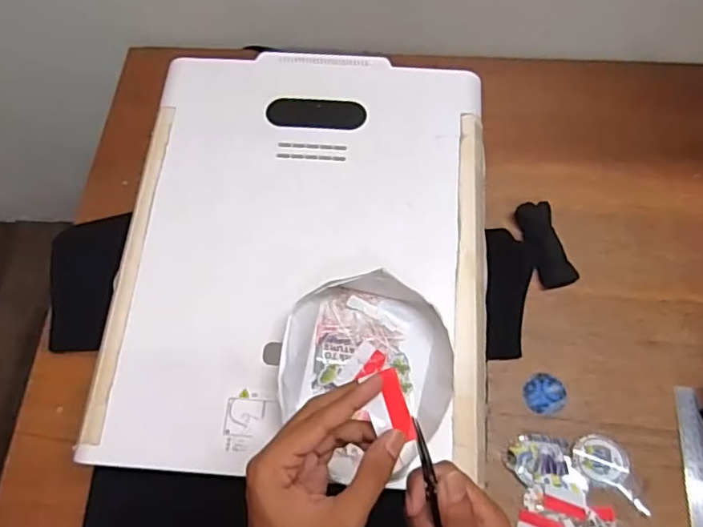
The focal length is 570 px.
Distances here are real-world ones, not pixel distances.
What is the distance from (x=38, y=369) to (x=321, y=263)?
42.4 centimetres

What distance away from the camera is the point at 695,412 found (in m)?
0.72

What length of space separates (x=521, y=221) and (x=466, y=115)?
195 millimetres

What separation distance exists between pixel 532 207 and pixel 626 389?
27.2cm

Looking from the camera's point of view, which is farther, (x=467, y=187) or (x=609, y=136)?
(x=609, y=136)

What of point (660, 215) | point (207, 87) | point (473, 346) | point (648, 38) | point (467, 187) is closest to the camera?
point (473, 346)

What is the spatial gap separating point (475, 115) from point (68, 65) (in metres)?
1.75

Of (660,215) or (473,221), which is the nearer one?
(473,221)

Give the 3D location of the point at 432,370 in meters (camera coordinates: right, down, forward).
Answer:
(0.081, 0.107, 0.570)

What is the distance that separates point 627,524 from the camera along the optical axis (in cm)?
67.0

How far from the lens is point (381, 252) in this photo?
63.1 centimetres

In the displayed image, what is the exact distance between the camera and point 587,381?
2.425 ft

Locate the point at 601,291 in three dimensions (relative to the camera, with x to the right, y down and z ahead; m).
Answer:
(0.344, 0.039, 0.781)

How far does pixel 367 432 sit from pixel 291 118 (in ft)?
1.46

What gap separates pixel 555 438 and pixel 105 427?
0.53m

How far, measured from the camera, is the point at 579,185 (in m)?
0.86

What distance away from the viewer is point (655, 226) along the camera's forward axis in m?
0.82

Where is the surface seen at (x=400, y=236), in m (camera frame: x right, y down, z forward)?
(0.055, -0.030, 0.636)

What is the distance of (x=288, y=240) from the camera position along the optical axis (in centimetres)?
63.8

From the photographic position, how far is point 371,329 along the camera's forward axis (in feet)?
1.93

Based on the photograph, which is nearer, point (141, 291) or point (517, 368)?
point (141, 291)

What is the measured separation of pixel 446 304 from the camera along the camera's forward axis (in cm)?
60.5

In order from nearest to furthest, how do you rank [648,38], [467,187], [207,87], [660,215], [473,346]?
[473,346] → [467,187] → [207,87] → [660,215] → [648,38]
